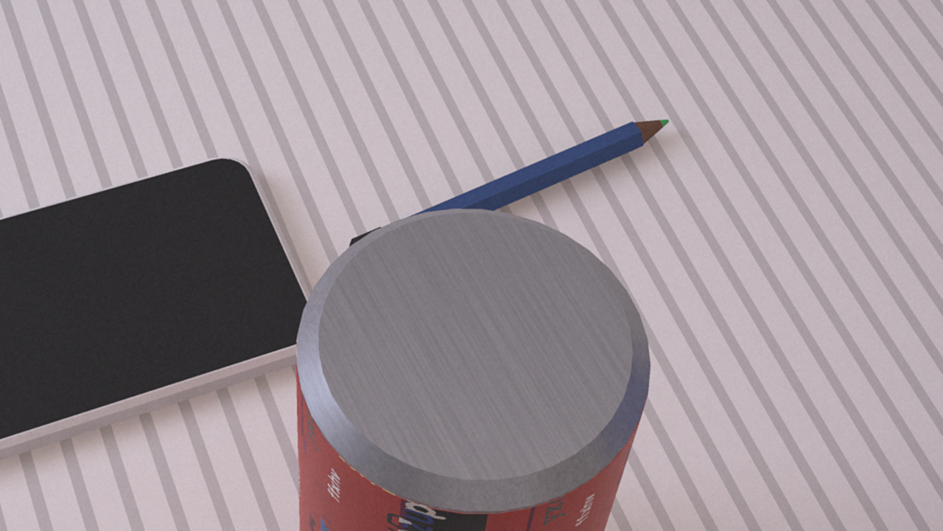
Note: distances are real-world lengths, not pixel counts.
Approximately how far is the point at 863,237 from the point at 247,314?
18.0 cm

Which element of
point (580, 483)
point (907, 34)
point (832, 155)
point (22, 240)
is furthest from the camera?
point (907, 34)

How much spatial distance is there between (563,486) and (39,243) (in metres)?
0.209

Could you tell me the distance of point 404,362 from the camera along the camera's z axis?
11.64 inches

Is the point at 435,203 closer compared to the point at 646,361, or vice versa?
the point at 646,361

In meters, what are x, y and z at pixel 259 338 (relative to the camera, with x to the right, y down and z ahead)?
(-0.056, 0.019, 0.430)

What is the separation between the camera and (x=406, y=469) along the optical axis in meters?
0.284

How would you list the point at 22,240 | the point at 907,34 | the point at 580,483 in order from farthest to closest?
the point at 907,34 → the point at 22,240 → the point at 580,483

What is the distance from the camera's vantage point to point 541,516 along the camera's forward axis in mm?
291

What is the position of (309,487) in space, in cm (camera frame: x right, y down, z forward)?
(-3.2, 4.3, 31.8)

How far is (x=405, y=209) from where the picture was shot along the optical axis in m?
0.468

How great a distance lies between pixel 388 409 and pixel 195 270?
164 mm

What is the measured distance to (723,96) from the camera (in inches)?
19.77

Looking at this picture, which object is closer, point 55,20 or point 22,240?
point 22,240

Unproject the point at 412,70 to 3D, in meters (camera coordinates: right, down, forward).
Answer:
(-0.018, -0.060, 0.498)

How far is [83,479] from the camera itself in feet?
1.350

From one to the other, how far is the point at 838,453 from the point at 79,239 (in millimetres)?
212

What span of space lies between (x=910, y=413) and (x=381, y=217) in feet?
0.513

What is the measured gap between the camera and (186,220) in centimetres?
45.0

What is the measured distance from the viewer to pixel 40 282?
43.4 cm

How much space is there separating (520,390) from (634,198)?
0.628ft

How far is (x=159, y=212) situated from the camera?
45.1cm

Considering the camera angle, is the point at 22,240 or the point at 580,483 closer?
the point at 580,483
